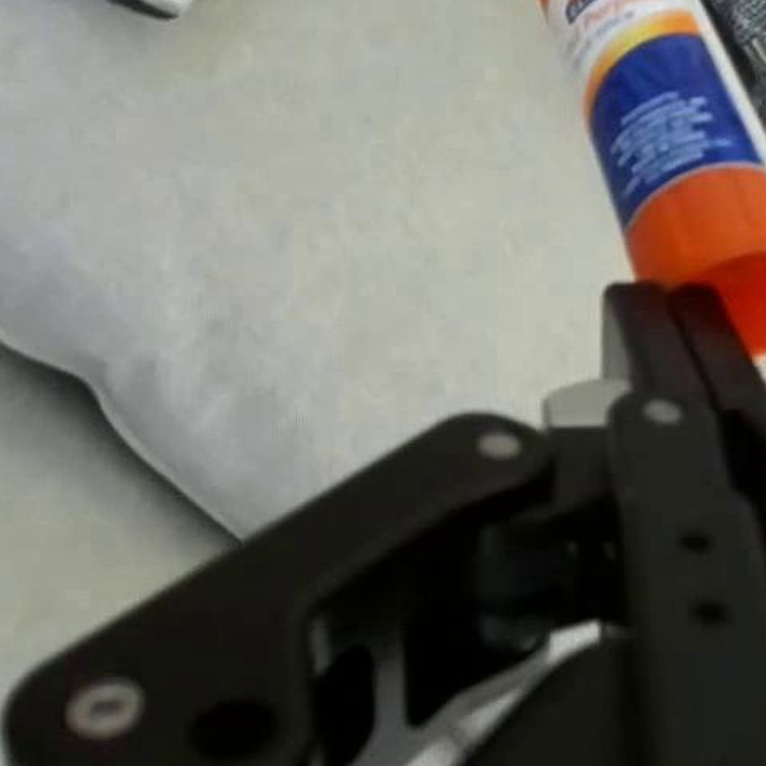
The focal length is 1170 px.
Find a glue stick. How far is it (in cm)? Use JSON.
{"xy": [711, 218], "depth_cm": 16.7}
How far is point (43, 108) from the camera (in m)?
0.370
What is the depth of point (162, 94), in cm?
39.5
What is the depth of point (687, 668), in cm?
8.1
